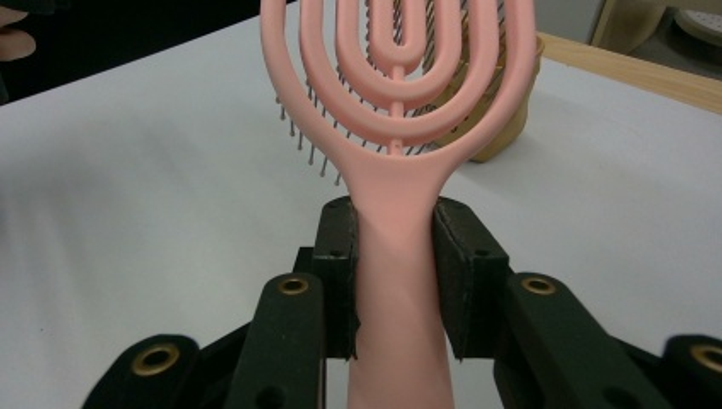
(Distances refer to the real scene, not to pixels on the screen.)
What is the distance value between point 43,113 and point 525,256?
49.7 cm

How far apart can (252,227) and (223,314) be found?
0.214 ft

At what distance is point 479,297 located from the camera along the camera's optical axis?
0.072 metres

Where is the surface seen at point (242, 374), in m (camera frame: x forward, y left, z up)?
(0.049, 0.016, -0.023)

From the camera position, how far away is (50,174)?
12.71 inches

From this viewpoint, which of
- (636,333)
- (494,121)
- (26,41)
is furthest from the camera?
(26,41)

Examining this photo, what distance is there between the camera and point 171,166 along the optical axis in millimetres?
316

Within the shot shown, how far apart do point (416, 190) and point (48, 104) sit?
500 millimetres

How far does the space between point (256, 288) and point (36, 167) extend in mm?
268

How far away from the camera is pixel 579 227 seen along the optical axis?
0.231m

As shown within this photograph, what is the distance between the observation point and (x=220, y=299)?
8.73 inches

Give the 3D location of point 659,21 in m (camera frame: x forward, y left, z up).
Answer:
(1.552, -1.264, 0.771)

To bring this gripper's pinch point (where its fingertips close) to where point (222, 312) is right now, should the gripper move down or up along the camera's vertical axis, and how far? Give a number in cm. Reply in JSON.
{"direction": "down", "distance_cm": 5.7}

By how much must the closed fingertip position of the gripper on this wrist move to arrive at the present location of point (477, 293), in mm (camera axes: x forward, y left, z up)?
(-40, -14, -11)

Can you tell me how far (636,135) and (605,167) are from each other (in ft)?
0.166

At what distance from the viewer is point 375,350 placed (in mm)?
79

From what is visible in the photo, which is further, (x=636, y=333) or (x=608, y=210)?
(x=608, y=210)

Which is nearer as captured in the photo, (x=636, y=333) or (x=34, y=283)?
(x=636, y=333)

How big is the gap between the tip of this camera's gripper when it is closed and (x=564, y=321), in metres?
0.060

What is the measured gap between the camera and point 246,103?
0.377 m

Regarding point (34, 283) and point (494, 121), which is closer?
point (494, 121)

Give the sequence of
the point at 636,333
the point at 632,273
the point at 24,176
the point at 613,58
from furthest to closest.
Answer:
the point at 613,58 > the point at 24,176 > the point at 632,273 > the point at 636,333

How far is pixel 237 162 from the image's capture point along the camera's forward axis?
310 mm

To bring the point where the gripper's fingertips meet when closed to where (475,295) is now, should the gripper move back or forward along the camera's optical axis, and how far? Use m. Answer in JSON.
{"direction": "back", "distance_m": 0.040}

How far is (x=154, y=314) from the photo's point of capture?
219 mm

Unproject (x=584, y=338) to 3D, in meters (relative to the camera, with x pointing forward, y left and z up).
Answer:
(0.055, -0.034, -0.020)

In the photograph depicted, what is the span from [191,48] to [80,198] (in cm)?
27.5
